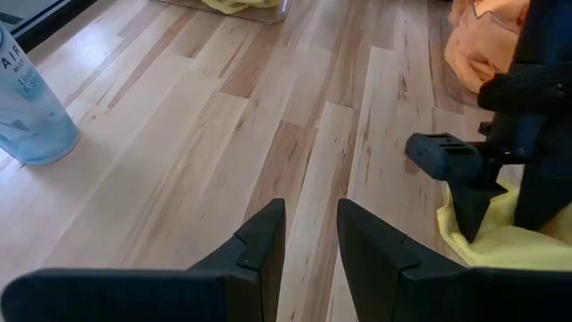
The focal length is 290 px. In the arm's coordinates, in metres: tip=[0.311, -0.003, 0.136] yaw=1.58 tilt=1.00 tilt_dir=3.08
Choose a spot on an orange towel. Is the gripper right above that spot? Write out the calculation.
Orange towel: at (485, 21)
Spot straight below the gripper: (283, 301)
Error right in the picture ≈ 0.225 m
Error up in the picture ≈ 0.279 m
Picture right, in the arm's axes = (cos(yaw), sin(yaw)) = (cos(1.58), sin(1.58)) = (-0.009, 1.000)
Picture up, in the arm's axes = (-sin(yaw), cos(yaw)) = (-1.000, -0.009)
Move = error right × picture right + error up × picture up = 0.225 × (-0.009, 1.000) + 0.279 × (-1.000, -0.009) = (-0.281, 0.222) m
New position = tip + move = (0.311, -0.003) + (-0.281, 0.222) = (0.030, 0.219) m
Length of the move = √((-0.281)² + 0.222²) = 0.358 m
Lined up (within 0.02 m)? 0.358 ≥ 0.02, so no
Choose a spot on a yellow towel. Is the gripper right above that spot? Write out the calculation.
Yellow towel: at (507, 246)
Spot straight below the gripper: (283, 301)
Error right in the picture ≈ 0.186 m
Error up in the picture ≈ 0.038 m
Picture right, in the arm's axes = (cos(yaw), sin(yaw)) = (cos(1.58), sin(1.58)) = (-0.009, 1.000)
Picture up, in the arm's axes = (-sin(yaw), cos(yaw)) = (-1.000, -0.009)
Move = error right × picture right + error up × picture up = 0.186 × (-0.009, 1.000) + 0.038 × (-1.000, -0.009) = (-0.040, 0.186) m
New position = tip + move = (0.311, -0.003) + (-0.040, 0.186) = (0.271, 0.183) m
Length of the move = √((-0.040)² + 0.186²) = 0.190 m
Lined up (within 0.02 m)? 0.190 ≥ 0.02, so no
